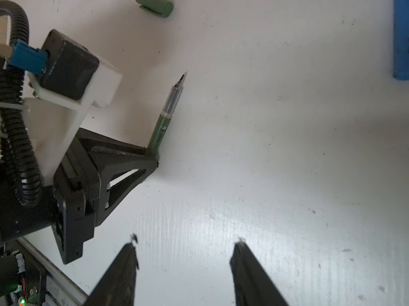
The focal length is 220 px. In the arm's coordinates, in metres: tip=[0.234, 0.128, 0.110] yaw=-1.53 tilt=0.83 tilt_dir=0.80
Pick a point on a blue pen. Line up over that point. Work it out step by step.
Blue pen: at (406, 13)
Where the gripper would land: (259, 207)
Gap right in the image ~ 0.090 m
Gap up in the image ~ 0.112 m
Image right, in the arm's axes = (cos(yaw), sin(yaw)) = (cos(-1.53), sin(-1.53)) = (0.041, -0.999)
Image up, in the arm's axes = (-sin(yaw), cos(yaw)) = (0.999, 0.041)
Move = gap right * image right + gap up * image up = 0.090 * (0.041, -0.999) + 0.112 * (0.999, 0.041) = (0.116, -0.085) m
Goal = tip + move = (0.234, 0.128) + (0.116, -0.085) = (0.350, 0.043) m
Distance to move = sqrt(0.116**2 + (-0.085)**2) = 0.144 m
Lined up before the move (within 0.02 m)? 0.144 >= 0.02, so no
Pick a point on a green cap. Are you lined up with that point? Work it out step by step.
Green cap: at (153, 4)
Where the gripper would land: (259, 207)
Gap right in the image ~ -0.103 m
Gap up in the image ~ 0.191 m
Image right, in the arm's axes = (cos(yaw), sin(yaw)) = (cos(-1.53), sin(-1.53)) = (0.041, -0.999)
Image up, in the arm's axes = (-sin(yaw), cos(yaw)) = (0.999, 0.041)
Move = gap right * image right + gap up * image up = -0.103 * (0.041, -0.999) + 0.191 * (0.999, 0.041) = (0.187, 0.111) m
Goal = tip + move = (0.234, 0.128) + (0.187, 0.111) = (0.421, 0.239) m
Distance to move = sqrt(0.187**2 + 0.111**2) = 0.217 m
Lined up (within 0.02 m)? 0.217 >= 0.02, so no
